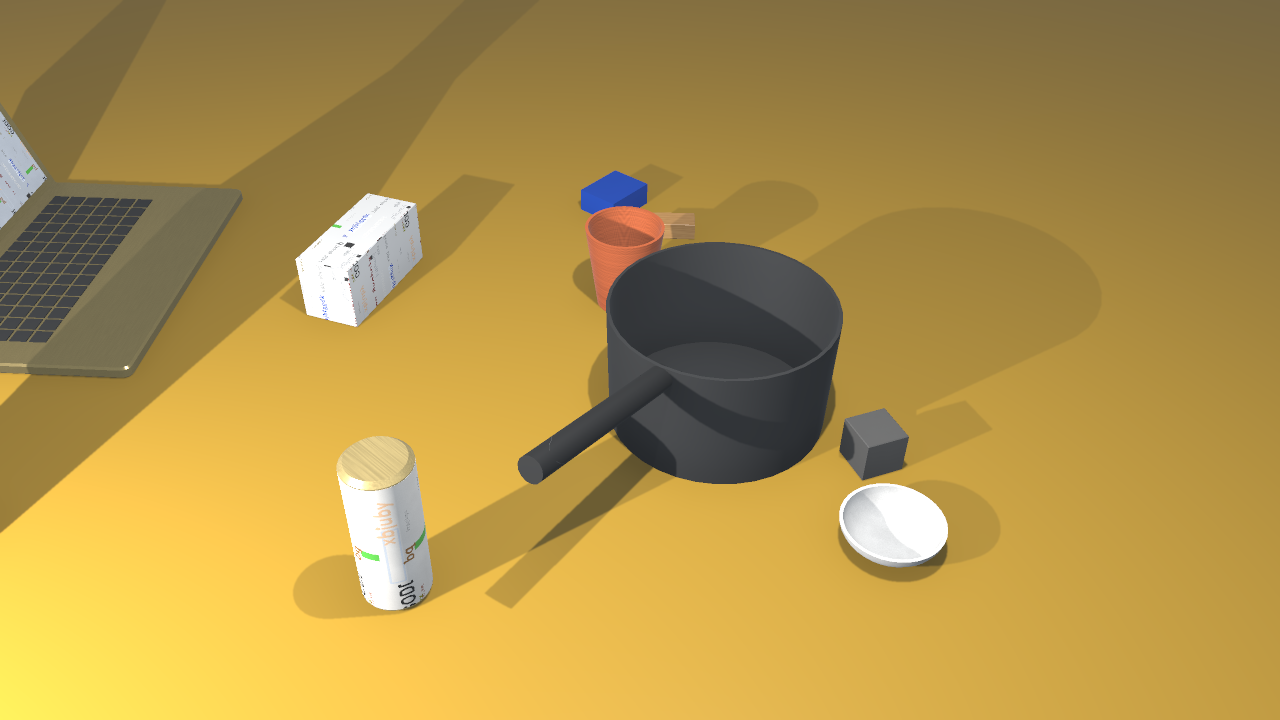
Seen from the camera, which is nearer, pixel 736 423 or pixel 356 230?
pixel 736 423

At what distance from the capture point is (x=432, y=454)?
962 millimetres

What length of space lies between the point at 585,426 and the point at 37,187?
82.7 centimetres

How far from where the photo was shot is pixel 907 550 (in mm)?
881

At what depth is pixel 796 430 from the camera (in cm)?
92.9

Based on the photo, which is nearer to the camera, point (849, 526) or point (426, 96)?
point (849, 526)

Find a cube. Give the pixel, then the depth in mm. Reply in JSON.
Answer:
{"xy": [873, 444], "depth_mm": 925}

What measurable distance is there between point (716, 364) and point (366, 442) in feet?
1.278

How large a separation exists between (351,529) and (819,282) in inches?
17.77

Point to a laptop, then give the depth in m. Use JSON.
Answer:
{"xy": [93, 263], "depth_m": 1.158}

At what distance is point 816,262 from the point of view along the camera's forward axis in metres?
1.207

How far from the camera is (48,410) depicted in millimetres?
998

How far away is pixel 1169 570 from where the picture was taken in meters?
0.875

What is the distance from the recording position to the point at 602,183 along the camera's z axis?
128.1 centimetres

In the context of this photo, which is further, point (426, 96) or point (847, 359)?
point (426, 96)

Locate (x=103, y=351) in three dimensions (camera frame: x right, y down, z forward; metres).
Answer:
(-0.502, -0.008, 1.046)

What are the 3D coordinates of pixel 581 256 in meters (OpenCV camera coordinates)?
(-0.063, -0.112, 1.208)

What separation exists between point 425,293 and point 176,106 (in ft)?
1.871

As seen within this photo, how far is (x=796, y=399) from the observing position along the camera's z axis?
0.902 metres
